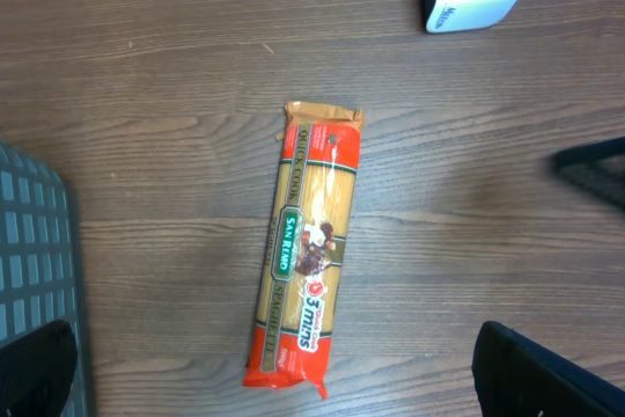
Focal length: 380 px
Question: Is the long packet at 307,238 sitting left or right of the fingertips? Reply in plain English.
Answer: Right, that's it.

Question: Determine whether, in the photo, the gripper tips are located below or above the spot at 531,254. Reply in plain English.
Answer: The gripper tips appear below the spot at 531,254 in the photo.

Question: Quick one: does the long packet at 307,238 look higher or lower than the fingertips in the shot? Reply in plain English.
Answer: The long packet at 307,238 is higher in the shot.

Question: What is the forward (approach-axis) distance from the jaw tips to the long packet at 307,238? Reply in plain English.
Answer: 10.9 in forward.

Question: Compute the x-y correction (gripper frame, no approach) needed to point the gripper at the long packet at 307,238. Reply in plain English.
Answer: Shift 1.6 in right and 5.2 in down.

